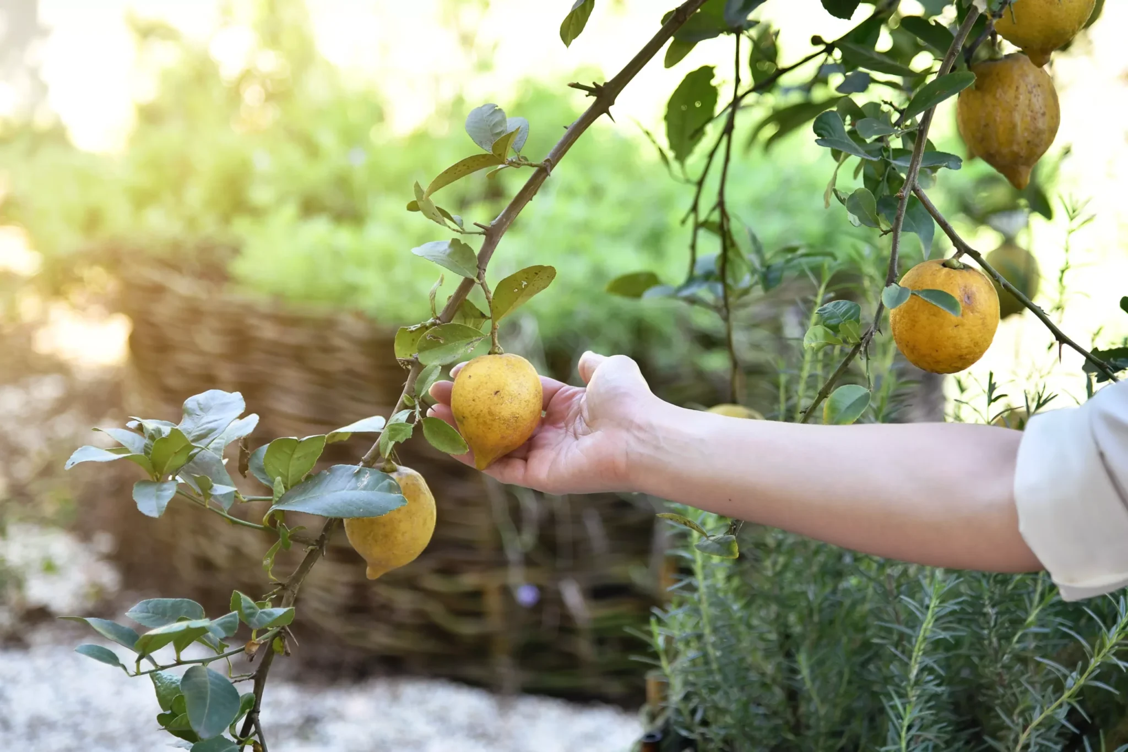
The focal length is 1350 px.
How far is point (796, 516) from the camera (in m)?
0.920
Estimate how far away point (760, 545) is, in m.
1.324
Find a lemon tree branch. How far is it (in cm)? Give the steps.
Position in the image: (898, 218)
Edges: (807, 420), (972, 8)
Size in the image = √((972 - 807)² + (420 - 8)²) = 444 px
Actual size ≈ 29.4 cm
Depth = focal length × actual size / size in the image = 1350 × 29.4 / 444 = 89.4 cm
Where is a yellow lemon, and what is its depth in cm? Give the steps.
Position in the image: (395, 528)
Edges: (365, 573), (426, 480)
Size in the image = √((426 - 365)² + (573 - 480)²) = 111 px
Actual size ≈ 7.8 cm
Depth = focal length × actual size / size in the image = 1350 × 7.8 / 111 = 94.9 cm
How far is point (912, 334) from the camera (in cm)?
91.8
